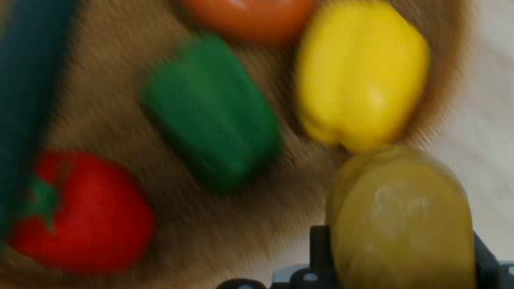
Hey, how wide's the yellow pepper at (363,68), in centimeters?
8.0 cm wide.
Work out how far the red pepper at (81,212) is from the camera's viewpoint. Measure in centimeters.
Estimated at 31.2 cm.
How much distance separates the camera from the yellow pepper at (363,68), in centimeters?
I'd say 33.5 cm.
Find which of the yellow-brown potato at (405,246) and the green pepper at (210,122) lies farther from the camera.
That's the green pepper.
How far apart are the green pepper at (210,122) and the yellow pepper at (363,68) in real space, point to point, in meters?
Best guess: 0.095 m.
